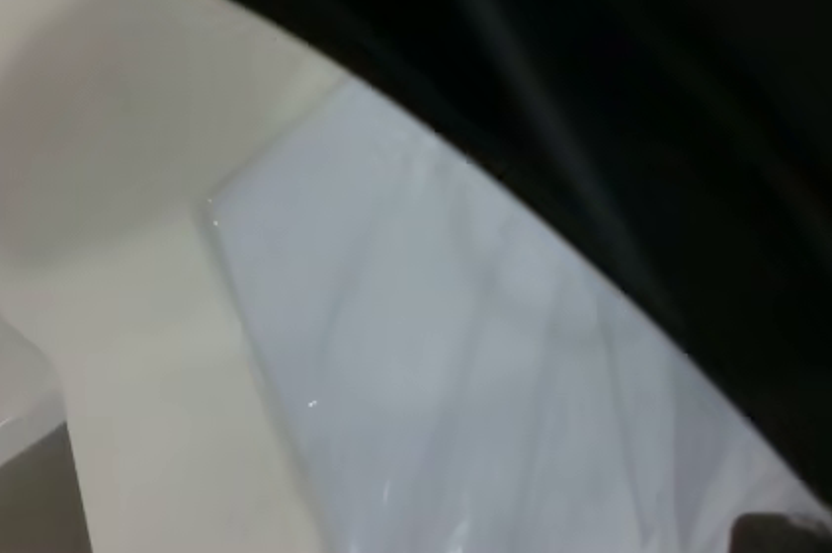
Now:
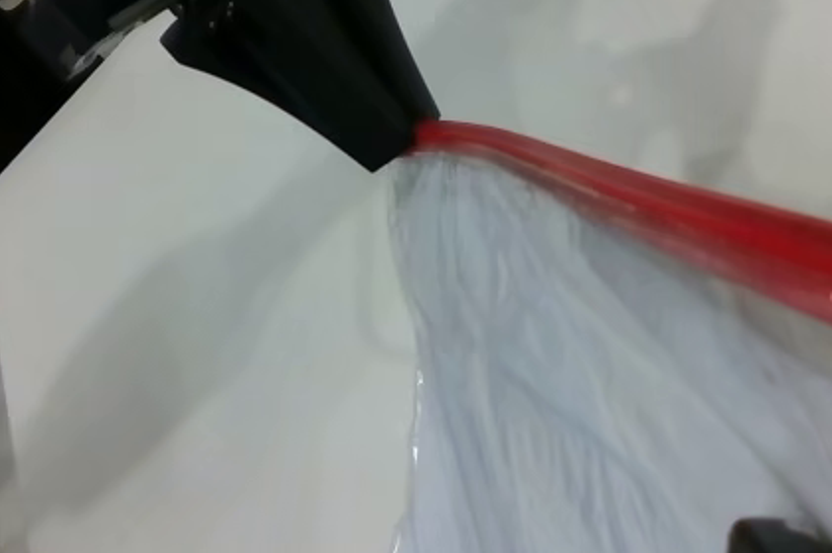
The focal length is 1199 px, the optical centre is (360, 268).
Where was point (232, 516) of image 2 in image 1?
[237, 191]
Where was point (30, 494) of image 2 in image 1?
out of view
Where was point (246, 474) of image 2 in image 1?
[257, 142]
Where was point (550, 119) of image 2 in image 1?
out of view
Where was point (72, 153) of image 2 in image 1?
out of view
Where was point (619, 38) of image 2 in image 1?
out of view
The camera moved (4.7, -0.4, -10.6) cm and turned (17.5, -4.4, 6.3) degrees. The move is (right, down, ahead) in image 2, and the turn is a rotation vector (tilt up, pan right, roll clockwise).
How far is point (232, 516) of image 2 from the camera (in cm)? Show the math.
In image 1: (237, 191)
Lens distortion: small
Corrected for the turn = (237, 191) rotated by (-17.5, 4.4, -6.3) degrees = (341, 571)
Disparity in x = 341 − 232 = 109 px
Pixels from centre = 341 − 360 = -19 px
Depth = (focal length × move right − pixels from centre × move ahead) / disparity = (1199 × 4.7 − (-19) × (-10.6)) / 109 = (5635.3 − 201.4) / 109 = 5433.9 / 109 = 49.9 cm
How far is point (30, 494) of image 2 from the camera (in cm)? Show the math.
In image 1: out of view, so can't triangulate
Estimated depth ≈ 60.6 cm
